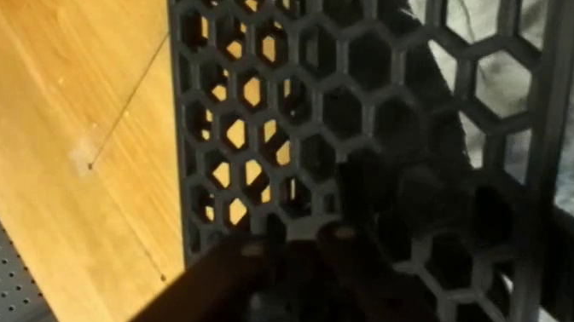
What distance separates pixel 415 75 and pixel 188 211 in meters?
0.10

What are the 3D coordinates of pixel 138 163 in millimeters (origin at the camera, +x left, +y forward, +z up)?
(88, 379, -1)

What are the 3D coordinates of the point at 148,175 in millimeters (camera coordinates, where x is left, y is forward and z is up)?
(81, 375, -8)

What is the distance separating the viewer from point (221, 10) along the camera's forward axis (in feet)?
0.60

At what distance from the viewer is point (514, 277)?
0.14 meters

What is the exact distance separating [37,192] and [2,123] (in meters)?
0.06

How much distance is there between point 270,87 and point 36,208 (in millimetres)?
353

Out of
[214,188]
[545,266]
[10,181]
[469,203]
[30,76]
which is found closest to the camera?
[545,266]

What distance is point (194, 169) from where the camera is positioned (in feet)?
0.70

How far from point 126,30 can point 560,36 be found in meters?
0.27

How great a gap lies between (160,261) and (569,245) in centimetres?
30.2

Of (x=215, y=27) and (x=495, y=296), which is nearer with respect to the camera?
(x=495, y=296)

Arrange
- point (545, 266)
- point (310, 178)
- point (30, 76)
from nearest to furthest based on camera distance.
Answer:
point (545, 266) → point (310, 178) → point (30, 76)

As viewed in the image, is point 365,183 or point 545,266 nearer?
point 545,266

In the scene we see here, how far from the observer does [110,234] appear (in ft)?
1.38

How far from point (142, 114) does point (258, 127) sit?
194 millimetres

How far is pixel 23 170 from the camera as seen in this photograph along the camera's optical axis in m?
0.47

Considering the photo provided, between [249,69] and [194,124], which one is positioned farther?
[194,124]

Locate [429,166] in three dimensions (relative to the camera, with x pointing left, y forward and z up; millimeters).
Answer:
(-35, 154, -1)

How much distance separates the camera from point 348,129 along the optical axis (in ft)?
0.55

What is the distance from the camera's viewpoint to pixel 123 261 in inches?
16.50

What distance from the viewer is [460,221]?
0.15m

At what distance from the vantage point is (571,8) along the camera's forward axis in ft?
0.41
